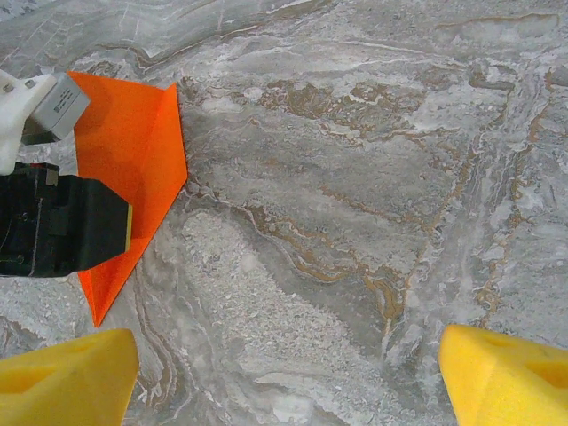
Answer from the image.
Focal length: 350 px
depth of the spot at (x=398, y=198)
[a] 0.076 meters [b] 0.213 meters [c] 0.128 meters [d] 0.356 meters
b

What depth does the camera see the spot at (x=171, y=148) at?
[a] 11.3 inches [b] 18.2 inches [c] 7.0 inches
a

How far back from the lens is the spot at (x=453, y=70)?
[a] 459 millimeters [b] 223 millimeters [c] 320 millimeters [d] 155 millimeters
b

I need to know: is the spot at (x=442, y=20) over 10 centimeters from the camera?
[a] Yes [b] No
a

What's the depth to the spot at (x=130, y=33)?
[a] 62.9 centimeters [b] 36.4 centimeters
b

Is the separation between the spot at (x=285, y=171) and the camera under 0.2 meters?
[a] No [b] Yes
a

